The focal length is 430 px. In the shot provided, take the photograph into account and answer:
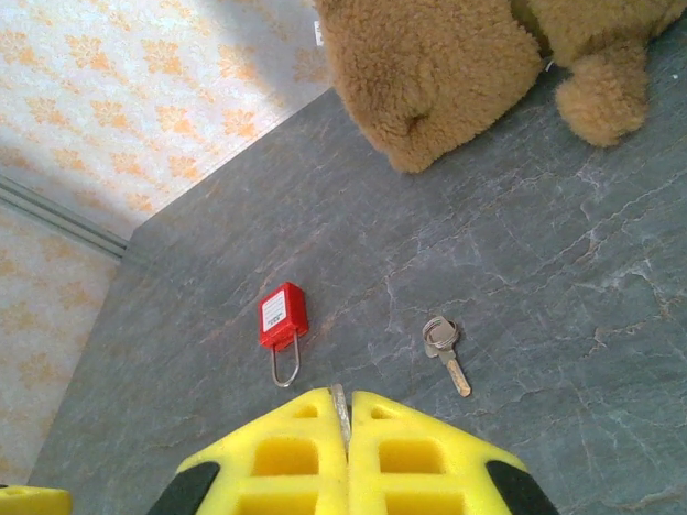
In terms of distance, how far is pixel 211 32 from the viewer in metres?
0.506

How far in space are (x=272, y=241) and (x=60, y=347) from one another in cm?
52.4

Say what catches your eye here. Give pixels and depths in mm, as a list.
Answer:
- padlock (283, 318): 348 mm
- thin metal key blade (340, 408): 82 mm

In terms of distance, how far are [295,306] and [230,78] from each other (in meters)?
0.352

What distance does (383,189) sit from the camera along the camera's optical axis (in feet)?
1.231

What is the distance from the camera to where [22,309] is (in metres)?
0.716

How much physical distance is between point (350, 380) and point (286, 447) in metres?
0.233

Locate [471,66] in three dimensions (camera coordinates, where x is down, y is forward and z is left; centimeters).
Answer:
(-12.2, 27.0, -8.2)

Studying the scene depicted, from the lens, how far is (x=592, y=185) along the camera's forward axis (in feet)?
0.810

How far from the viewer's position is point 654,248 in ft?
0.687

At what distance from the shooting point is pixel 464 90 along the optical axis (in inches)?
11.11

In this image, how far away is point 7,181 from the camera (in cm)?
73.5

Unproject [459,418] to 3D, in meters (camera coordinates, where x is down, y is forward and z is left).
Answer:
(0.088, 0.235, -0.064)

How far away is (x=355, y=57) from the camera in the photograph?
273 millimetres

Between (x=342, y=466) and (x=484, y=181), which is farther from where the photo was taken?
(x=484, y=181)

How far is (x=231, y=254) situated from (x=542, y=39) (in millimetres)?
378

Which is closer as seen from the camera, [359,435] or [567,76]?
[359,435]

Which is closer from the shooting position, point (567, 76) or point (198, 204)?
point (567, 76)
